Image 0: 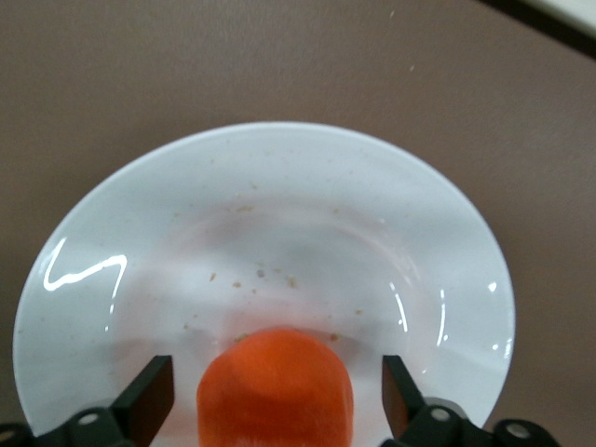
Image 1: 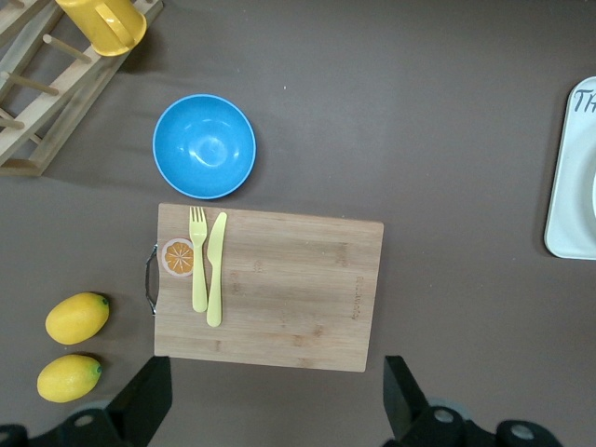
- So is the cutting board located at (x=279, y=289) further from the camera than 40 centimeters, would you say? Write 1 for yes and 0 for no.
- 1
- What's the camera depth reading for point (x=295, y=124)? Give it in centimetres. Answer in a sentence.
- In camera coordinates, point (x=295, y=124) has a depth of 52.1 centimeters.
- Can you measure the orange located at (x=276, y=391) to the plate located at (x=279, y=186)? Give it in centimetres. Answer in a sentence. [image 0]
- The straight-line distance between the orange located at (x=276, y=391) and the plate located at (x=279, y=186) is 8.4 centimeters.
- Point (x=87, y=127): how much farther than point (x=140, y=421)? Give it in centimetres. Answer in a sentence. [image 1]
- Point (x=87, y=127) is more remote from the camera than point (x=140, y=421) by 39.4 centimeters.
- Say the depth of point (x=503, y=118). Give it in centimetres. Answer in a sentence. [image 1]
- By my estimate, point (x=503, y=118) is 52.6 centimeters from the camera.
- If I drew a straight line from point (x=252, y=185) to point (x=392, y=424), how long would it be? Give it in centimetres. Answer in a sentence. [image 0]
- Point (x=392, y=424) lies at a distance from point (x=252, y=185) of about 10.9 centimeters.
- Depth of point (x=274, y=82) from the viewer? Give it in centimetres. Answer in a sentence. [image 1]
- The range from the camera to point (x=274, y=82) is 51.2 centimeters.
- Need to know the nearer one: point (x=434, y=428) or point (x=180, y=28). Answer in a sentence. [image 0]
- Out of point (x=434, y=428) and point (x=180, y=28), closest to the camera is point (x=434, y=428).
